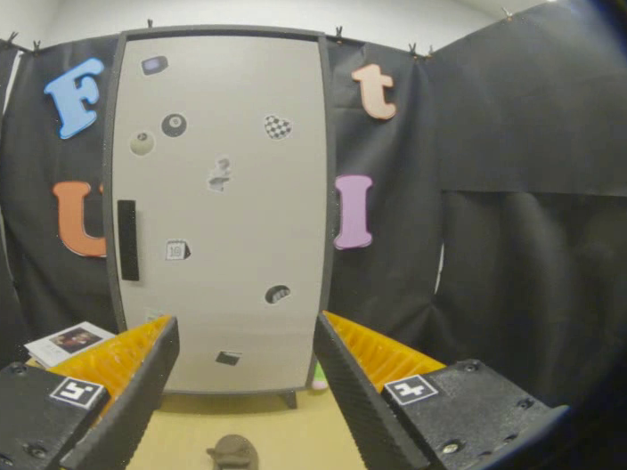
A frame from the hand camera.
| white booklet (x, y) | (69, 342) |
| depth reading for the surface at (197, 352) | 0.470 m |
| 3D distance between the surface at (346, 148) and the black vertical handle @ (126, 239) | 0.905 m |
| closest to lens, the surface at (321, 392) or the surface at (249, 274) | the surface at (249, 274) |
